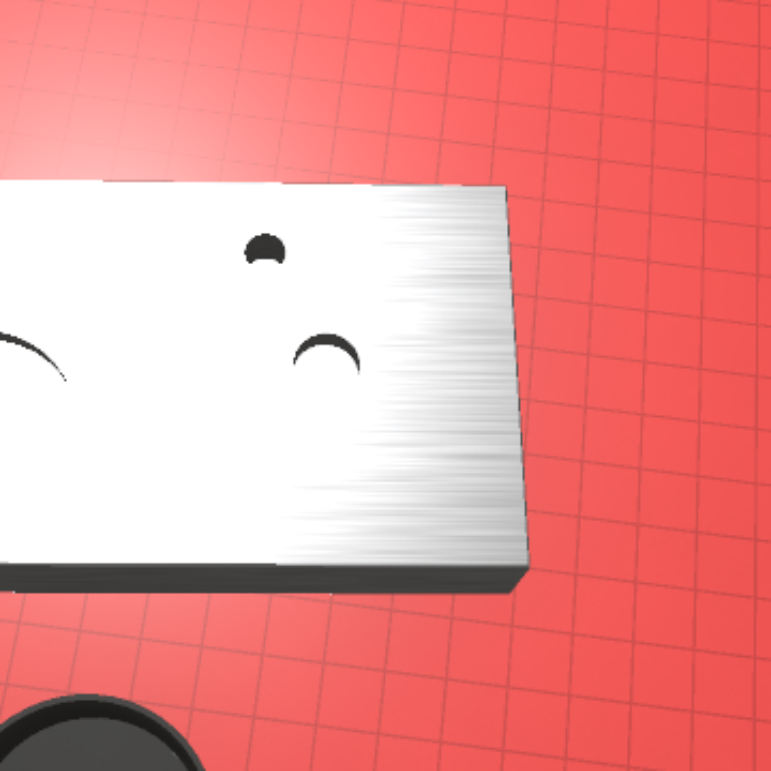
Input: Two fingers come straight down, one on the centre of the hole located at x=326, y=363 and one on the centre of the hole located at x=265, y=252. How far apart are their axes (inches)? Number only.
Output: 1
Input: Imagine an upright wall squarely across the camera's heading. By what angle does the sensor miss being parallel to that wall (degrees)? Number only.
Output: 69
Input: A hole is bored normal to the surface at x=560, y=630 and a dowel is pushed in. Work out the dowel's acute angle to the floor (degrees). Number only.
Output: 90
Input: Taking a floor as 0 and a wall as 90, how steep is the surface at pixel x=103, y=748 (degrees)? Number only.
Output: 0
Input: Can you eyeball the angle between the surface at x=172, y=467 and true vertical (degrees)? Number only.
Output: 90
